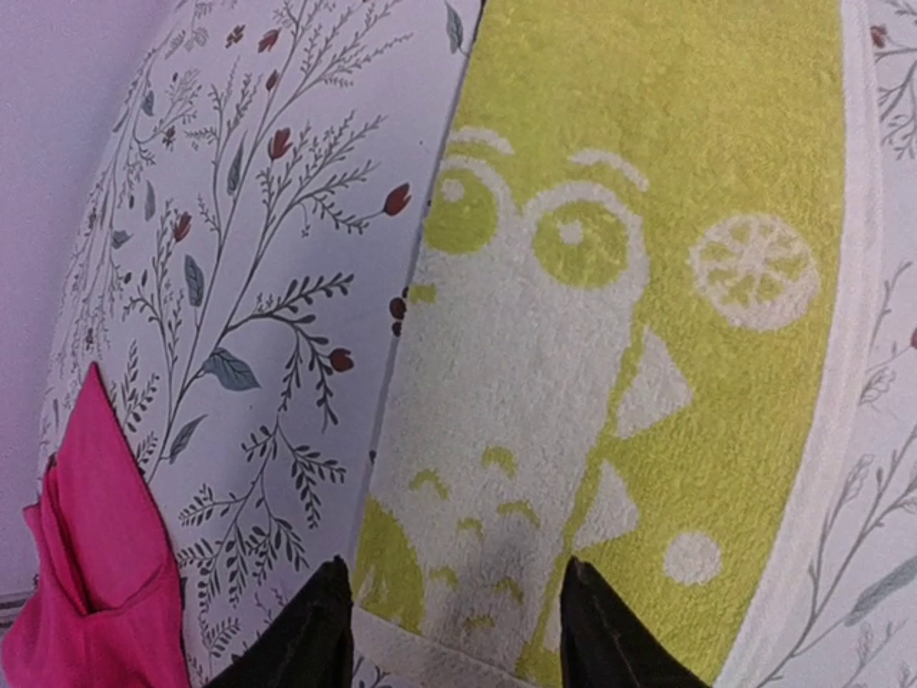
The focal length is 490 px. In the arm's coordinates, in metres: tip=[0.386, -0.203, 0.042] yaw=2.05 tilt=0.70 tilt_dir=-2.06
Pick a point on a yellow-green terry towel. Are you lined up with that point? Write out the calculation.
Yellow-green terry towel: pixel (635, 337)
Going straight down, the gripper lands at: (517, 536)
Offset right in the image ≈ 0.033 m
Offset up in the image ≈ 0.054 m
Image right, in the arm's axes = (cos(yaw), sin(yaw)) = (cos(2.05), sin(2.05)) = (-0.461, 0.887)
Image up, in the arm's axes = (-sin(yaw), cos(yaw)) = (-0.887, -0.461)
Move = offset right * image right + offset up * image up = 0.033 * (-0.461, 0.887) + 0.054 * (-0.887, -0.461) = (-0.063, 0.004) m
New position = tip + move = (0.386, -0.203) + (-0.063, 0.004) = (0.323, -0.199) m
Distance to move = sqrt((-0.063)^2 + 0.004^2) = 0.063 m
Lined up (within 0.02 m)? 0.063 >= 0.02, so no
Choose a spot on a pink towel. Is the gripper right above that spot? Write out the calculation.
Pink towel: pixel (101, 624)
Going straight down, the gripper lands at: (517, 536)
Offset right in the image ≈ -0.264 m
Offset up in the image ≈ -0.115 m
Image right, in the arm's axes = (cos(yaw), sin(yaw)) = (cos(2.05), sin(2.05)) = (-0.461, 0.887)
Image up, in the arm's axes = (-sin(yaw), cos(yaw)) = (-0.887, -0.461)
Move = offset right * image right + offset up * image up = -0.264 * (-0.461, 0.887) + (-0.115) * (-0.887, -0.461) = (0.224, -0.181) m
New position = tip + move = (0.386, -0.203) + (0.224, -0.181) = (0.610, -0.384) m
Distance to move = sqrt(0.224^2 + (-0.181)^2) = 0.288 m
Lined up (within 0.02 m)? 0.288 >= 0.02, so no
